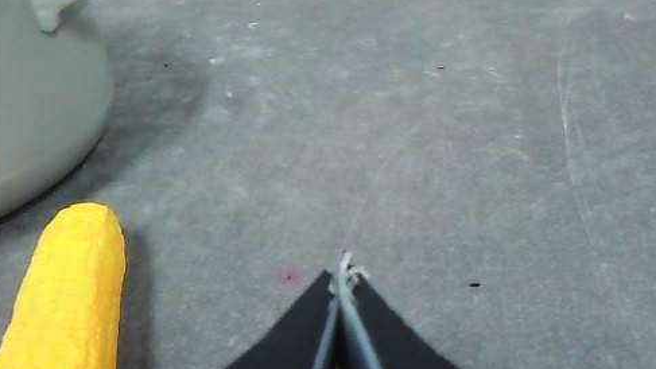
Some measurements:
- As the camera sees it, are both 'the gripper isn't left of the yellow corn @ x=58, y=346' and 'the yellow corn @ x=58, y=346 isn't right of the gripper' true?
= yes
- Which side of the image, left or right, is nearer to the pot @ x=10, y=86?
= left
